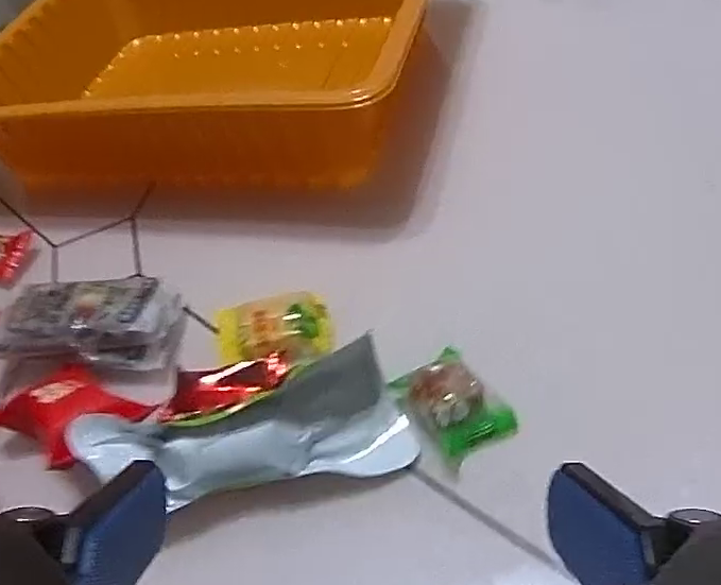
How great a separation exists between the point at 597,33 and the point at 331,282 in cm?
23.3

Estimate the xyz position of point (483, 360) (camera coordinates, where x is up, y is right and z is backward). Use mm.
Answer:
(-26, 46, -296)

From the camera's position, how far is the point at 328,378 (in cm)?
26.7

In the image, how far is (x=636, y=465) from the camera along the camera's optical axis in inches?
9.94

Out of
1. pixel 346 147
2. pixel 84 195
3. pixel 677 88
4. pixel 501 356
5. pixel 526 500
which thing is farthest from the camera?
pixel 84 195

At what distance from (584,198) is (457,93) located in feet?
0.356

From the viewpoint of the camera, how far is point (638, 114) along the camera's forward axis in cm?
37.7

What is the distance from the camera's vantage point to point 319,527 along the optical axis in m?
0.262

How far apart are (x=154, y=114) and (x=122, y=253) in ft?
0.234

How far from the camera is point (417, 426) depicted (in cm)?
28.0

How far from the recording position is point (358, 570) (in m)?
0.247

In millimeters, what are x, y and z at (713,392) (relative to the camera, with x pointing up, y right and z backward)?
(-36, 126, -264)

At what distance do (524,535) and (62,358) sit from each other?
202 millimetres

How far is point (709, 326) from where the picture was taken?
0.929 ft

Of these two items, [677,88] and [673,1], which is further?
[673,1]

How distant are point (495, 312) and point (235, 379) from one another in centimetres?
10.4

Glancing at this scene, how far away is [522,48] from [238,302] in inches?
8.99

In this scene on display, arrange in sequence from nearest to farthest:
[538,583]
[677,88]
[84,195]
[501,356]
[538,583], [501,356], [677,88], [84,195]

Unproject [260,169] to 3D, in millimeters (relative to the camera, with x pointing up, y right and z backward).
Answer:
(60, -49, -383)

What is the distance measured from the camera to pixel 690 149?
13.90 inches

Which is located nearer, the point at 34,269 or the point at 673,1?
the point at 34,269

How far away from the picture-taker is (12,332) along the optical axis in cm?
31.8
